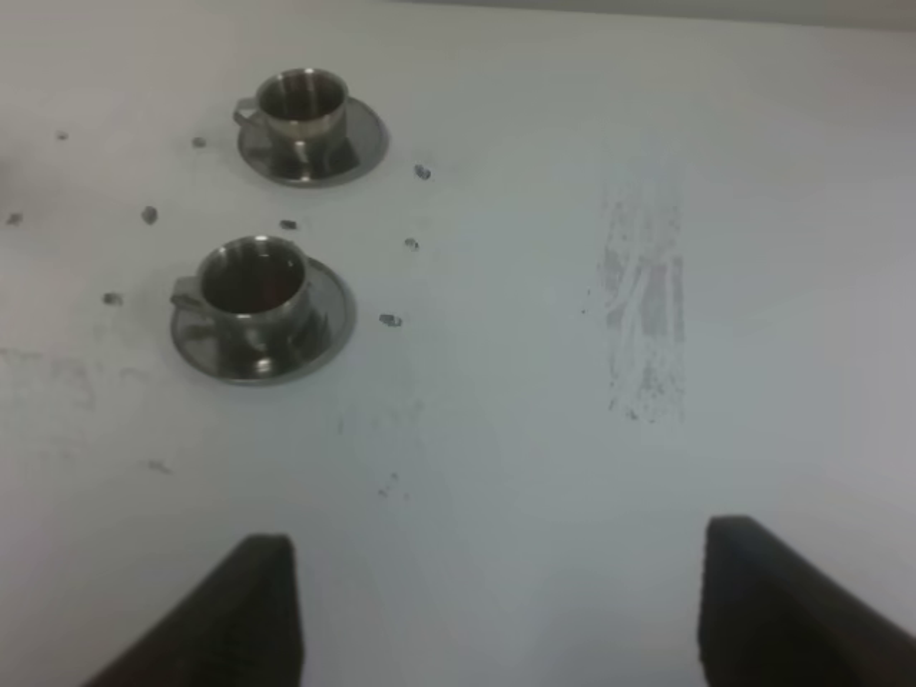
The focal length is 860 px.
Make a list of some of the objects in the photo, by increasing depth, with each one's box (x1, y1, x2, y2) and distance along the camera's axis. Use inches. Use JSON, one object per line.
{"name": "metal cup", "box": [172, 236, 311, 354], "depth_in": 18.3}
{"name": "metal saucer", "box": [170, 259, 355, 385], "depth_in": 18.6}
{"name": "metal cup", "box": [233, 69, 349, 166], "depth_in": 22.4}
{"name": "metal saucer", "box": [238, 97, 388, 187], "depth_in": 22.6}

